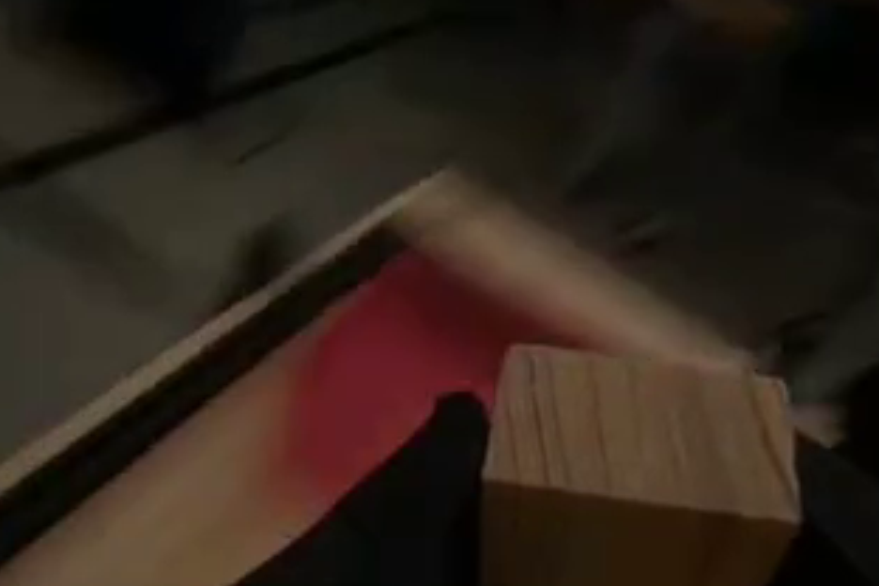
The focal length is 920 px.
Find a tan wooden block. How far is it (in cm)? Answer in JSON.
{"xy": [632, 533], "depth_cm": 7.8}
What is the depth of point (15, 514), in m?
0.402
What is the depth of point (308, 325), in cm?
58.7
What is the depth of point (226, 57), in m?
2.438
